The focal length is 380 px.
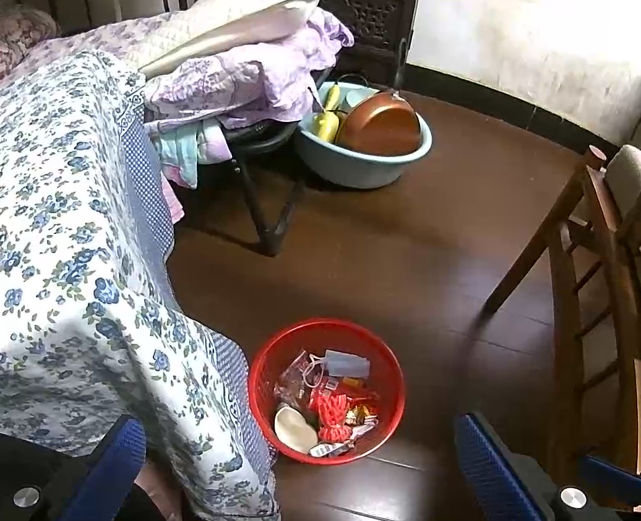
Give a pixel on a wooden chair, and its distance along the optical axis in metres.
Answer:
(590,310), 0.413 metres

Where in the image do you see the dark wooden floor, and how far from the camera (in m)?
[411,285], 0.818 m

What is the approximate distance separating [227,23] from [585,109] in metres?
1.44

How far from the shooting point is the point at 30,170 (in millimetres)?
232

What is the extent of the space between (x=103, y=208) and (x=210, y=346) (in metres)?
0.15

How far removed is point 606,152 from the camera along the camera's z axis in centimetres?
128.5

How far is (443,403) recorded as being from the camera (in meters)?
0.65

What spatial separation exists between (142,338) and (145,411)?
0.08 meters

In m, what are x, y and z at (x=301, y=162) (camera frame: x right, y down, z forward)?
(-0.053, -0.280, 1.059)

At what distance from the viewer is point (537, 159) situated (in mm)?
1252

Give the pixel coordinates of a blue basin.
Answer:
[365, 164]

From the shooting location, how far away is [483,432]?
9.1 cm

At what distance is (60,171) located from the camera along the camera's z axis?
9.07 inches

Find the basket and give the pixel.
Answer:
(263,403)

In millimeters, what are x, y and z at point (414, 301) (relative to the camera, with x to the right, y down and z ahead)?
(200, 84, 793)

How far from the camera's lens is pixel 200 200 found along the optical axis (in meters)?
0.94

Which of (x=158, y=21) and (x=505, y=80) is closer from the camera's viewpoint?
(x=158, y=21)

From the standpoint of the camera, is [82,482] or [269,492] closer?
[82,482]

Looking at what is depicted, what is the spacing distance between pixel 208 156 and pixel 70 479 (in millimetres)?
601

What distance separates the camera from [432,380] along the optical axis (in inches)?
26.81

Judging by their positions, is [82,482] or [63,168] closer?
[82,482]
